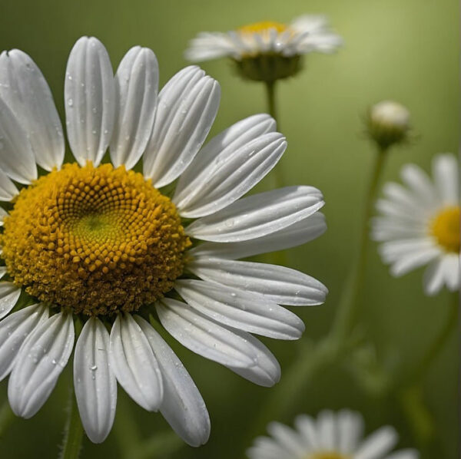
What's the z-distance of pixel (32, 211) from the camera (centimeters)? Estimated at 17.4 centimetres.
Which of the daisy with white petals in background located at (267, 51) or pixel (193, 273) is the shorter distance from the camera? Pixel (193, 273) is the nearer one.
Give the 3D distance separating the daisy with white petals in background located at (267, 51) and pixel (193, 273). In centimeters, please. That's roughly 5.1 centimetres.
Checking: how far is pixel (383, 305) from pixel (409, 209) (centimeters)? The distance is about 2.6 centimetres.
